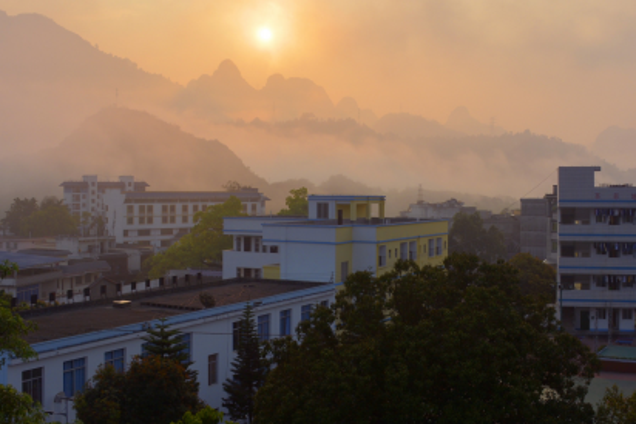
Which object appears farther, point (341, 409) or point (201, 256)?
point (201, 256)

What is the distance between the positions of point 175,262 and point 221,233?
479 centimetres

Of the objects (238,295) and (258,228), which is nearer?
(238,295)

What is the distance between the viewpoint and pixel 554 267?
2635 inches

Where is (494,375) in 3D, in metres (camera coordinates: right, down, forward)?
(4.01, 3.70, 16.91)

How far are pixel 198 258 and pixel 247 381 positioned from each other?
126 ft

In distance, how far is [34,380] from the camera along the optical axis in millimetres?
22798

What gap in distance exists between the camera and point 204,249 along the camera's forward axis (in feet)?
219

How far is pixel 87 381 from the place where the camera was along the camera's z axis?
24.0 meters

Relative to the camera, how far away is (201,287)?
39.7 metres

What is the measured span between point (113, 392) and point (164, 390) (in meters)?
1.40

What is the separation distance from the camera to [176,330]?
26.6 m

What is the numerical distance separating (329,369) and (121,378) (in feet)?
26.5

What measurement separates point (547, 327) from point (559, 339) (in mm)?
1344

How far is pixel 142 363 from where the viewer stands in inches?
898

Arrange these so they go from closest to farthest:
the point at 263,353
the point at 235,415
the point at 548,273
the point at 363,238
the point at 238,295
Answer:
the point at 263,353 < the point at 235,415 < the point at 238,295 < the point at 363,238 < the point at 548,273

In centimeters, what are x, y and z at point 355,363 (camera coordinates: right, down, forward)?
(90, 352, 1760)

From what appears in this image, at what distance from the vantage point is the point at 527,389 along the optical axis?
16891mm

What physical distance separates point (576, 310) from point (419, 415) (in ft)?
136

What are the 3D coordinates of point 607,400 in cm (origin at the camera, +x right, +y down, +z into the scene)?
(701, 456, 1795)

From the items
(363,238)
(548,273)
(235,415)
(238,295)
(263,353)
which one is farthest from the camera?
(548,273)

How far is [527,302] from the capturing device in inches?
769

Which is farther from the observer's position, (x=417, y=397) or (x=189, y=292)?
(x=189, y=292)
